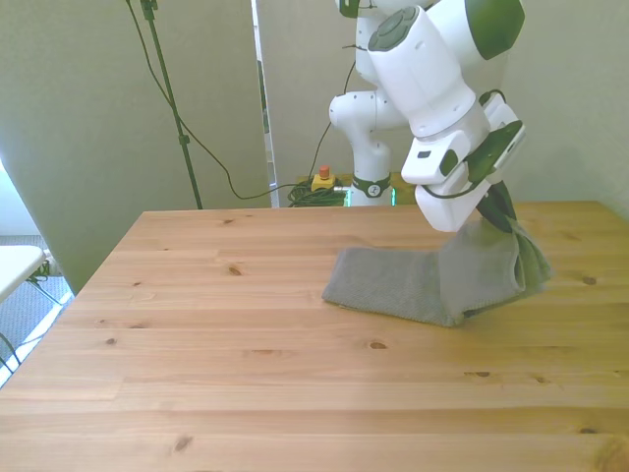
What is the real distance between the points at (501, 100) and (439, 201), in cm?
17.6
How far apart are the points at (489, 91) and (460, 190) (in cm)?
14.6
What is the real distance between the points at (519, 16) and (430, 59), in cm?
13.5
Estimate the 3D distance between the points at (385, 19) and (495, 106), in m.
0.192
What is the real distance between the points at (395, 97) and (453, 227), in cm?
18.3
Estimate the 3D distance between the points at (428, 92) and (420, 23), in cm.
7.3
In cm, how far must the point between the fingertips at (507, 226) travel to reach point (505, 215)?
3.1
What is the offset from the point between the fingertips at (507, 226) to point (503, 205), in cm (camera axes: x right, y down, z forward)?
-2.0, -3.1, -2.8
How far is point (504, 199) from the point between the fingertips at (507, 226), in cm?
5.2
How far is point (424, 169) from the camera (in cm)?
48.3
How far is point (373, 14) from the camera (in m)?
0.827
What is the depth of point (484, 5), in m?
0.453
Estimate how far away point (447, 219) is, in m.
0.504
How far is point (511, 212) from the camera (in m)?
0.578
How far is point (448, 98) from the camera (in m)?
0.455
